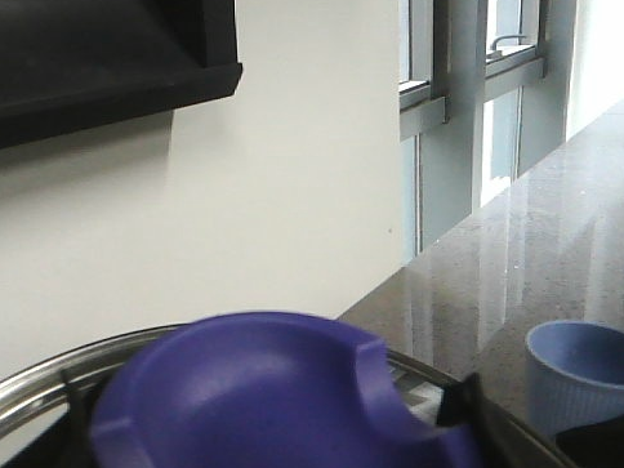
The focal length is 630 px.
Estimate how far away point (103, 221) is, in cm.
47.0
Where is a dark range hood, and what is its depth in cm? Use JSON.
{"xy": [1, 53], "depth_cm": 35.4}
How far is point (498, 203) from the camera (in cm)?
110.1
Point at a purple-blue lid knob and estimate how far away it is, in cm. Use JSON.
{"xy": [259, 446], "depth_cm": 9.7}
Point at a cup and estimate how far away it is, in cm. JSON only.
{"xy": [575, 395], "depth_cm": 41.1}
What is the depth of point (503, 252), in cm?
90.9
